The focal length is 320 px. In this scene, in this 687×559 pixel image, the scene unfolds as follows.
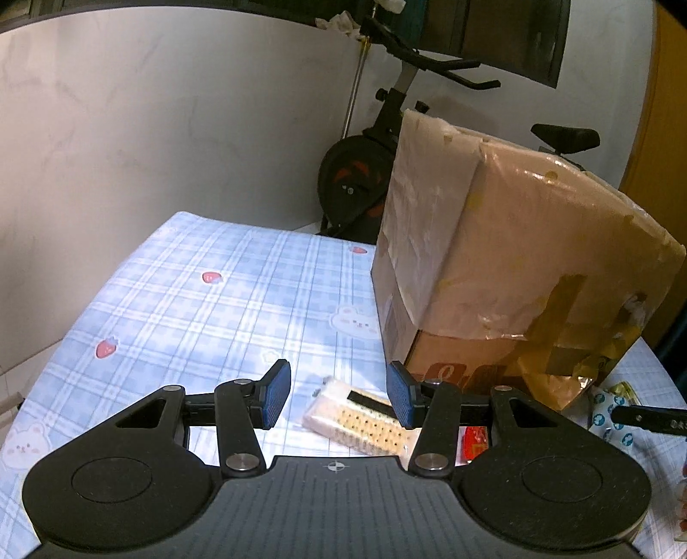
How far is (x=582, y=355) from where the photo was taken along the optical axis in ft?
0.780

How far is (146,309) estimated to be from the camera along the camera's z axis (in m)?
0.319

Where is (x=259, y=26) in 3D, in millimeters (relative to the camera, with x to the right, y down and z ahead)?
(-287, -921, 819)

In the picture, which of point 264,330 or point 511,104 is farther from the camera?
point 511,104

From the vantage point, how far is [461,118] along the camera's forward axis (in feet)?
3.941

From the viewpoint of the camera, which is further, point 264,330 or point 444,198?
point 264,330

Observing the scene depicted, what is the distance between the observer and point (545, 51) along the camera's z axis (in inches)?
35.50

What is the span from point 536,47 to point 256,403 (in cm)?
166.6

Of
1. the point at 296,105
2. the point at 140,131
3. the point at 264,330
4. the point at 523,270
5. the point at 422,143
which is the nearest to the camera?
the point at 523,270

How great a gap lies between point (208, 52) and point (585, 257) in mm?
1104

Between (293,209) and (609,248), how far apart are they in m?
1.367

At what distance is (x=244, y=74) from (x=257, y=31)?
17.9cm

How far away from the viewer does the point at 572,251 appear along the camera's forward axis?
186 mm

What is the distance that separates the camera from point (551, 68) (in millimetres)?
910

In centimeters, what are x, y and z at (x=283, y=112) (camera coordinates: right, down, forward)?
(-22.7, -69.7, 111.4)

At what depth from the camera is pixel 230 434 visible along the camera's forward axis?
0.226 ft

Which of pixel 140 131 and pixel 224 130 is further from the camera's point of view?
pixel 224 130

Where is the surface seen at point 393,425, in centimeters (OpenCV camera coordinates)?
(4.2, 10.8, 23.9)

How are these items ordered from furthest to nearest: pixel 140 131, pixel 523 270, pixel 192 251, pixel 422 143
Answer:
pixel 140 131 > pixel 192 251 > pixel 422 143 > pixel 523 270

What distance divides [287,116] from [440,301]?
1.190m

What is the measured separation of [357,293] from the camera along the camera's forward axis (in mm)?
405

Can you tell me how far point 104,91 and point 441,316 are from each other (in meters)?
0.994

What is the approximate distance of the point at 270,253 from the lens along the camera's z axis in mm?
456
